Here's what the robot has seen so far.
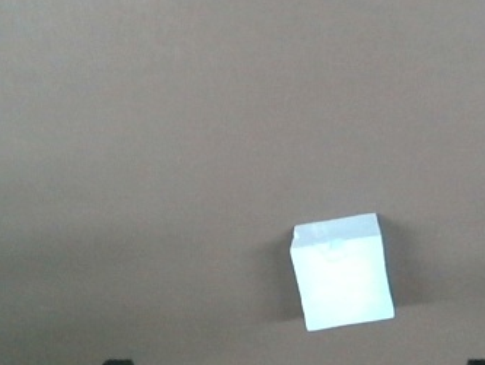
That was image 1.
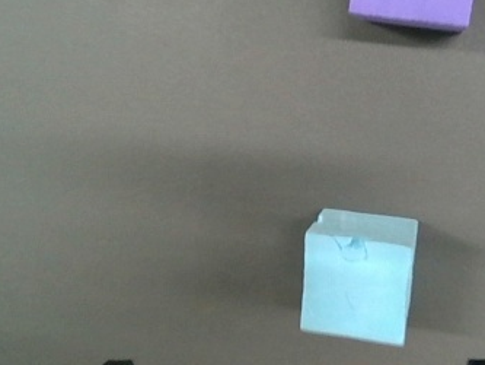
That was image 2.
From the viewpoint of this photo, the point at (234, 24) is 36.4 cm away.
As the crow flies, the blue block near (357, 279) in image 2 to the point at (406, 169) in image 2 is 8.1 cm.
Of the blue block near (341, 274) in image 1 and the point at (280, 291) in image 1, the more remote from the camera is the point at (280, 291) in image 1.
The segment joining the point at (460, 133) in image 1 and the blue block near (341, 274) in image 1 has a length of 13.7 cm.
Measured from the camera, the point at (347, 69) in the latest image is 34.6 cm away.
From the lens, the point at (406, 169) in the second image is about 34.6 cm away.
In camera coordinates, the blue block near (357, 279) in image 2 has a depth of 31.1 cm.
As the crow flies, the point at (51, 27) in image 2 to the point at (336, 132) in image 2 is 21.0 cm.
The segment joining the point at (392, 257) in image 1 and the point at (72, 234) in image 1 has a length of 24.2 cm.
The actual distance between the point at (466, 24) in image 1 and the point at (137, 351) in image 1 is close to 35.0 cm.
